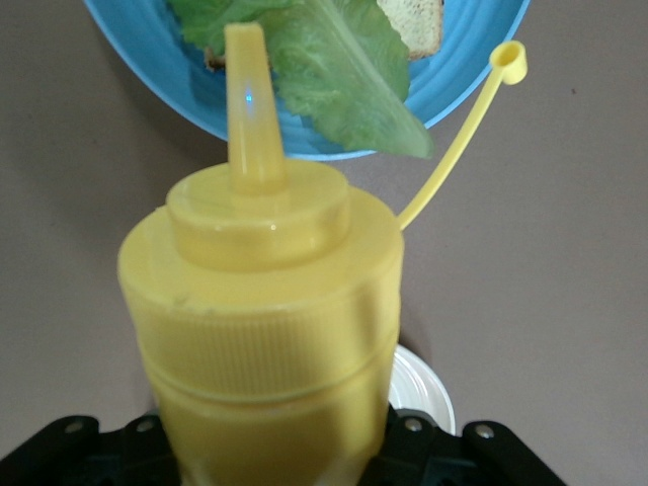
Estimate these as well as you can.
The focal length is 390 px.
Point (56, 215) vs the bottle at (263, 303): is the first one nearer the camera? True or false? Answer: False
How far does the lettuce at (334, 72) lie from the point of view of this shot? Answer: 166 mm
From this vantage point, how far off is point (230, 269)? Answer: 74 mm
Is point (517, 61) nearer than 200 mm to the camera or not? True or false? Answer: True
Between point (548, 234) and point (348, 65), which is at greater depth? Answer: Point (548, 234)
Range to point (370, 129)? Answer: 168 mm
